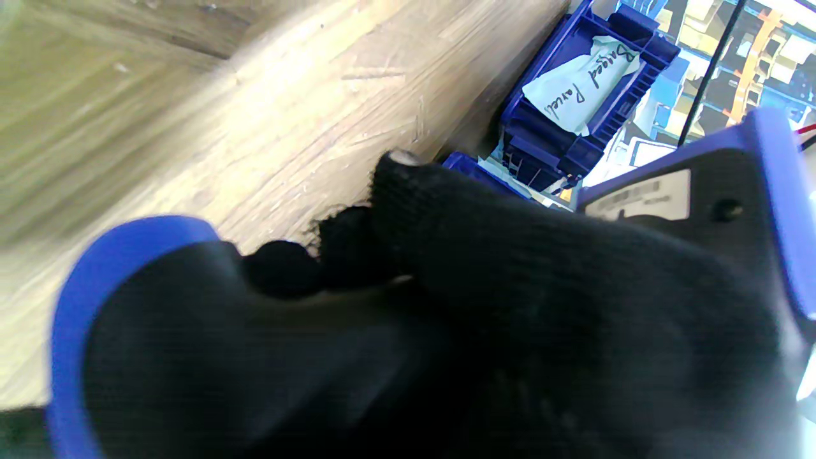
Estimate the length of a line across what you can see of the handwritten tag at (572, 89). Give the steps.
Real span ≈ 12.9 cm
Opposite edges: (549, 119), (613, 37)
Apparent span = √((613 - 549)² + (119 - 37)²) = 104 px
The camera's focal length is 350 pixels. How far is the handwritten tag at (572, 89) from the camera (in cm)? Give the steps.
Distance = focal length · real span / apparent span = 350 · 12.9 / 104 = 43.4 cm
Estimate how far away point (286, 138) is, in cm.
14.7
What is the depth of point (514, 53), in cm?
36.4
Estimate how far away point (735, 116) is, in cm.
78.5
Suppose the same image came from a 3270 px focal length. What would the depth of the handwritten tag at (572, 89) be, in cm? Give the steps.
Distance = focal length · real span / apparent span = 3270 · 12.9 / 104 = 405.6 cm
